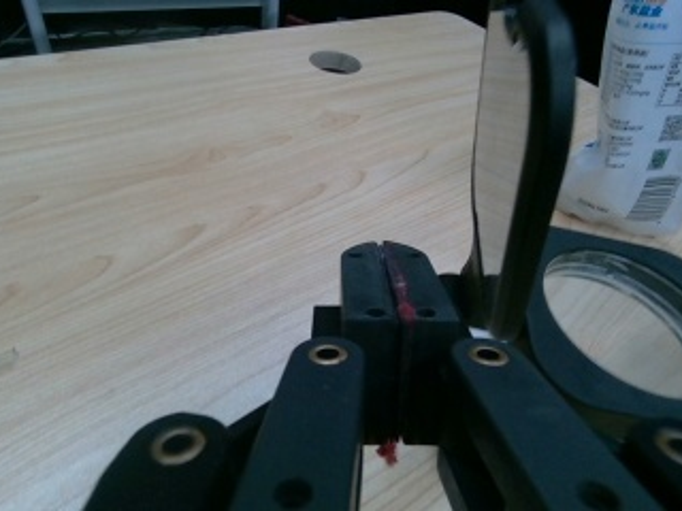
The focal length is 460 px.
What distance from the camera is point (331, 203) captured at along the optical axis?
0.29 m

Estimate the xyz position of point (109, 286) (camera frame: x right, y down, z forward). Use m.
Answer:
(-0.110, 0.015, 0.218)

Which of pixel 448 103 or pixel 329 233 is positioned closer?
pixel 329 233

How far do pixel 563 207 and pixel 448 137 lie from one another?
105 millimetres

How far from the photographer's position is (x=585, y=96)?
1.552ft

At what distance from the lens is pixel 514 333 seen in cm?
9.7

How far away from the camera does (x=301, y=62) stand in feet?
1.38

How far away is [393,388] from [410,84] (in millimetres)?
393

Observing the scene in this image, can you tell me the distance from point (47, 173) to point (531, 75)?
0.921ft

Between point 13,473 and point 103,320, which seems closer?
point 13,473

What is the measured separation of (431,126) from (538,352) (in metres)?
0.28

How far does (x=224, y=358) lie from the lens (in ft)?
0.66

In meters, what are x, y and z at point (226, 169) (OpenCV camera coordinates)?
(-0.073, -0.055, 0.295)

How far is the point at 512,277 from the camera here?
8.8cm

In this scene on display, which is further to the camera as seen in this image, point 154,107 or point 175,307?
point 154,107

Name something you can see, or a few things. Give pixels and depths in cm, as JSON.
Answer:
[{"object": "dark slab", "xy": [521, 160], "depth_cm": 7.6}]

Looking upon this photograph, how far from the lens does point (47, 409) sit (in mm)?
174

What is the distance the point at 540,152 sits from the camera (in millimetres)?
72
